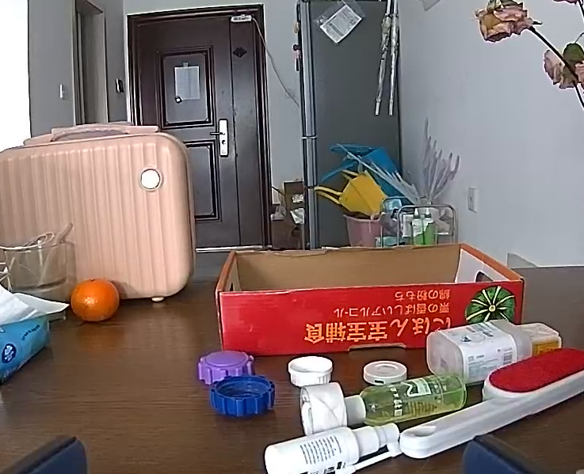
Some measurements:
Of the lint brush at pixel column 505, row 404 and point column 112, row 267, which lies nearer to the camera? the lint brush at pixel column 505, row 404
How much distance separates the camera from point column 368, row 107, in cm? 339.8cm
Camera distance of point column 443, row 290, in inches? 23.7in
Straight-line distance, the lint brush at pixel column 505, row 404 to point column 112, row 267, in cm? 57.5cm
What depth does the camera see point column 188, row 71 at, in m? 4.981m
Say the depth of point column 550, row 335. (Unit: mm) 545mm
